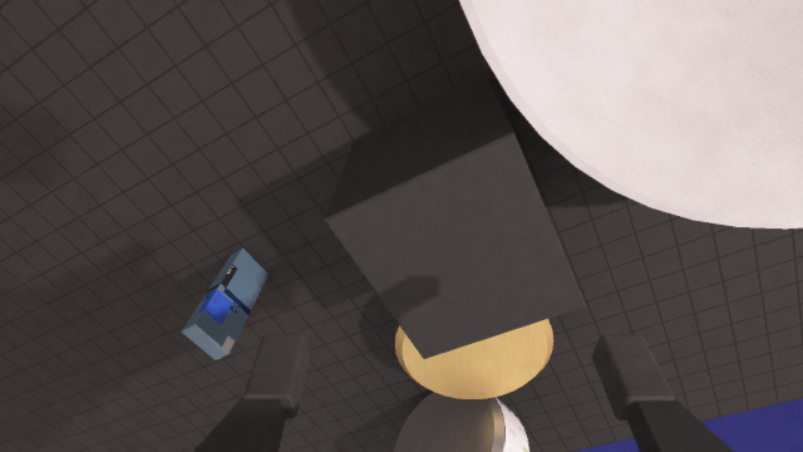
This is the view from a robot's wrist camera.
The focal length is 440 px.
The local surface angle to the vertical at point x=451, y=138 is 0 degrees.
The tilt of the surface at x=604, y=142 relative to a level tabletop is 47 degrees.
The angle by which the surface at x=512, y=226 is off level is 0 degrees.
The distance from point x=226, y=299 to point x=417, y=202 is 0.128m.
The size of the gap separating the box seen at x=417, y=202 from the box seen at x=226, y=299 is 0.087m.
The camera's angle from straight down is 32 degrees.
